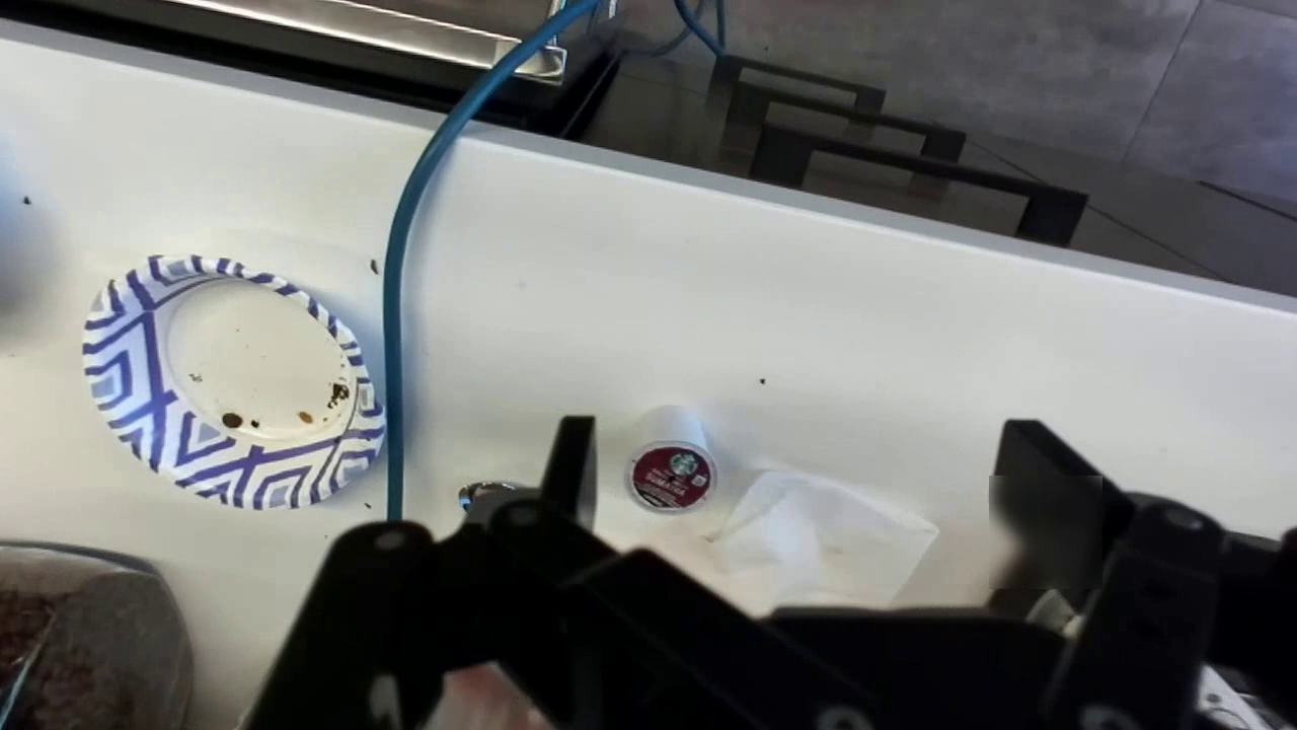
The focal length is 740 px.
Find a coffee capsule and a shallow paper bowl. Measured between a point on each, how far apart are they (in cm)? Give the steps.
Coffee capsule: at (672, 473), depth ≈ 38.6 cm
Shallow paper bowl: at (257, 345), depth ≈ 40.9 cm
Difference across the image ≈ 23.7 cm
Depth difference = 40.9 − 38.6 = 2.3 cm
Total distance = √(difference across the image² + depth difference²) = √(23.7² + 2.3²) = 23.8 cm
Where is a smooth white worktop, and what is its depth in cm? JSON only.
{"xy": [911, 336], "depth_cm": 39.5}
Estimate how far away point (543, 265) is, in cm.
38.4
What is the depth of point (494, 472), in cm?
44.7
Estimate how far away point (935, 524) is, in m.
0.452
